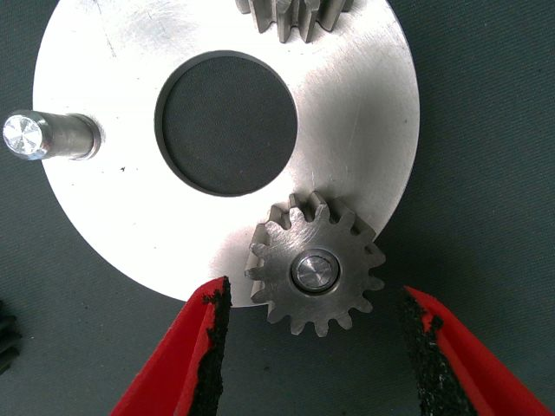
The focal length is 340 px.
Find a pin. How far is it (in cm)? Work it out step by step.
Position in the image: (314, 271)
Opposite edges: (290, 272), (339, 272)
Size in the image = 339 - 290 = 49 px
True size ≈ 1.4 cm
Depth = focal length × true size / size in the image = 340 × 1.4 / 49 = 9.7 cm
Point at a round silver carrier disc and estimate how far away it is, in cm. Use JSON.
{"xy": [364, 113], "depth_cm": 11.6}
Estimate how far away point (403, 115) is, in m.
0.12
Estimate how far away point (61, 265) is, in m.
0.13
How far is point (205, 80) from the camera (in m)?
0.12
